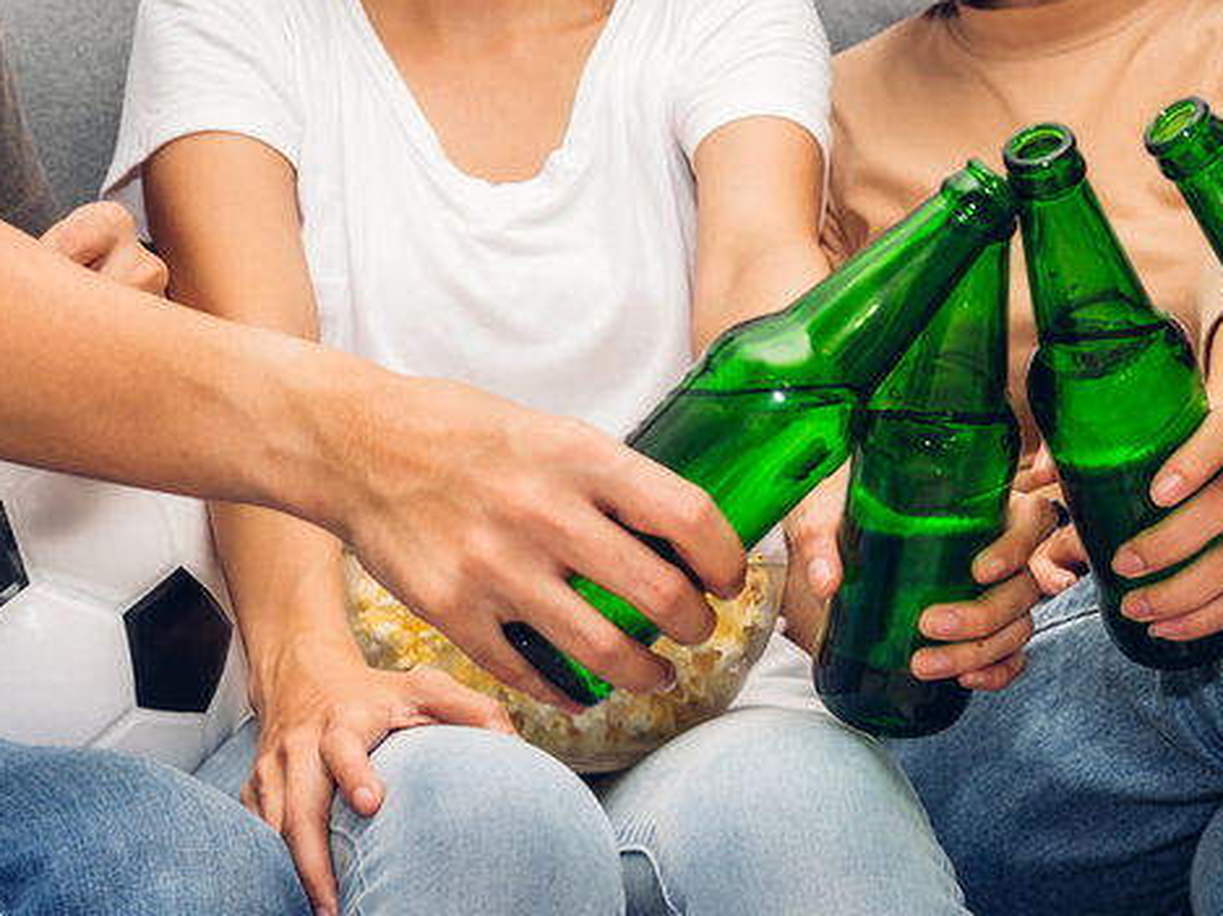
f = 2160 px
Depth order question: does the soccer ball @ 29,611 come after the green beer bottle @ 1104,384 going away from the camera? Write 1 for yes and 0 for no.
1

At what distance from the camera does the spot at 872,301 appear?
Around 0.799 metres

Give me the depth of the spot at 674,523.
Around 0.728 metres

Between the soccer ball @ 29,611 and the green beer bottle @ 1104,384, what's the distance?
Around 0.559 metres

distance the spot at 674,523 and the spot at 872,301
Around 0.130 metres

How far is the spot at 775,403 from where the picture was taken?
Around 0.811 metres

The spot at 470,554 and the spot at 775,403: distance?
Around 0.136 metres

